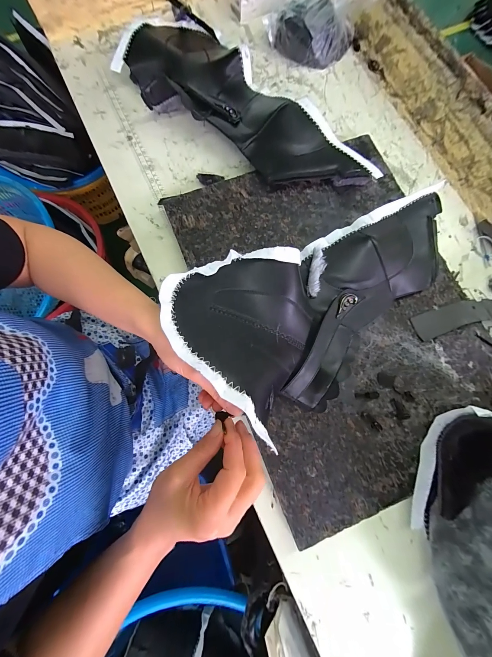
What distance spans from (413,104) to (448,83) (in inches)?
2.22

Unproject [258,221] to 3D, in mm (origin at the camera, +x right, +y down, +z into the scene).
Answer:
(16, -160, 378)

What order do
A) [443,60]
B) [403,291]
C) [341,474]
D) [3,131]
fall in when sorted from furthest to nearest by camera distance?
[3,131] → [443,60] → [403,291] → [341,474]

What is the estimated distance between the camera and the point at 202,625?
47.0cm

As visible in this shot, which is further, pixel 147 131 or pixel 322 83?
pixel 322 83

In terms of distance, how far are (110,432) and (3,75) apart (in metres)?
1.264

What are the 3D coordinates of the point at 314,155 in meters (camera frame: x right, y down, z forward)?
(0.104, -0.267, 0.394)

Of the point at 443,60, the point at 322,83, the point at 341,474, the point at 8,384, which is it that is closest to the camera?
the point at 8,384

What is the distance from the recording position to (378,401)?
0.340 meters

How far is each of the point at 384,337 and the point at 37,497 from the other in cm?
41.3

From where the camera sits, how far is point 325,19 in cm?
42.3

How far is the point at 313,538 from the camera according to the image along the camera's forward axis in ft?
0.993

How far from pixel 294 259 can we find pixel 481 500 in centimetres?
35.0

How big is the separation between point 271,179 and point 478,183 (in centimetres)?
34.3

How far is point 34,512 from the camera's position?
0.614 ft

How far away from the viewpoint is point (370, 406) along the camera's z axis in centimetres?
33.8

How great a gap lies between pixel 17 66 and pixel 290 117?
107.0 centimetres

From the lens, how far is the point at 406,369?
1.152 feet

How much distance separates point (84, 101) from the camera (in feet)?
1.387

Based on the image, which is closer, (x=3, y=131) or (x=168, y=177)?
(x=168, y=177)

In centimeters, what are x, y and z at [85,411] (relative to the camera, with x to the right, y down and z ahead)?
(-19.7, 10.1, 29.2)

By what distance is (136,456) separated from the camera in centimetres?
38.4

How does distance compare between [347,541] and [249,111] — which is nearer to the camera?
[347,541]
